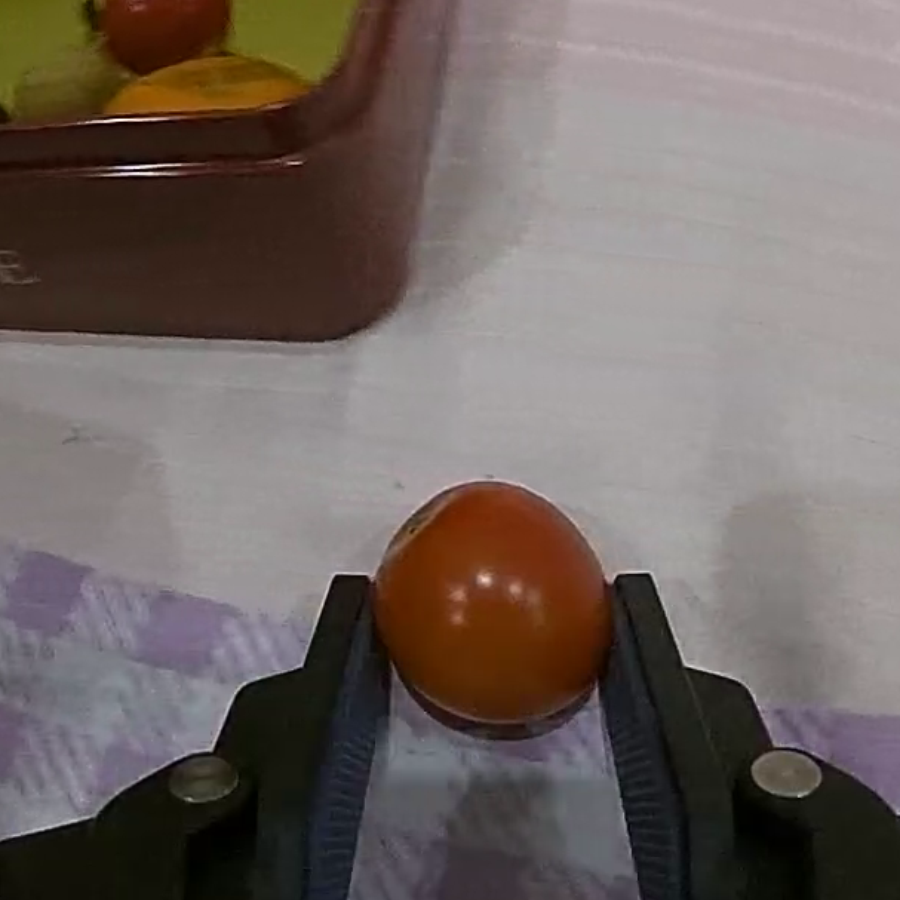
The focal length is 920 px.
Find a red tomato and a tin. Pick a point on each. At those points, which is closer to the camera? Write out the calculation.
Red tomato: at (494, 619), depth ≈ 10.4 cm
Tin: at (140, 240), depth ≈ 13.2 cm
Comparison: 10.4 < 13.2
Closer: red tomato
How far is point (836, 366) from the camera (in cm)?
14.8
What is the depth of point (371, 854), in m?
0.112
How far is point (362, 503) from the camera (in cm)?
13.8
